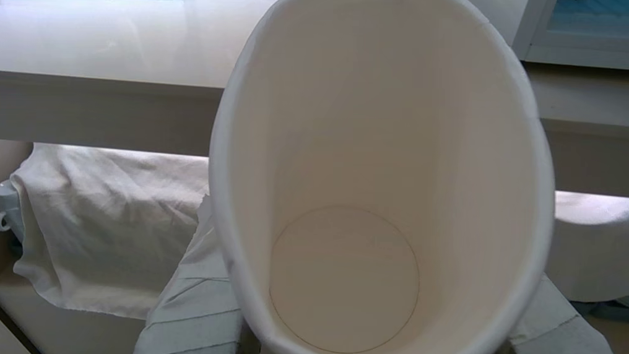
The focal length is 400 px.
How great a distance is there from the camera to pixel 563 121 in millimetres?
429

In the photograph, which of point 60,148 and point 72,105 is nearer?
point 72,105

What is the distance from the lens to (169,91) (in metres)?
0.46

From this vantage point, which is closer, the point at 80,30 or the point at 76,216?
the point at 80,30

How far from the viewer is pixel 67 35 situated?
548 millimetres

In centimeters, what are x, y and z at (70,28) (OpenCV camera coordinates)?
(-34.2, -20.8, 56.9)

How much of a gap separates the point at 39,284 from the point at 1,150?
281 millimetres

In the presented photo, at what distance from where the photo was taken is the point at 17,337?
899 millimetres

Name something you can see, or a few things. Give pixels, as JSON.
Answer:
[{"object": "cup", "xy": [375, 155]}]

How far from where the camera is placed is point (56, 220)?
30.92 inches

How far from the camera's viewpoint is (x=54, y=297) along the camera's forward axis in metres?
0.79

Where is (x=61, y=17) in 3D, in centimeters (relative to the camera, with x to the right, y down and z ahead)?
(-37.5, -23.6, 60.3)

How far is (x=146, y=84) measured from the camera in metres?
0.45

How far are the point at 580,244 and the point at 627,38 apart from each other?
0.36 m

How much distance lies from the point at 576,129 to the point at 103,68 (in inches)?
21.10

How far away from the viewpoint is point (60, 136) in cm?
52.1

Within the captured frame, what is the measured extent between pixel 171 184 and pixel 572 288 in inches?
30.94

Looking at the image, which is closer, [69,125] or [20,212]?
[69,125]
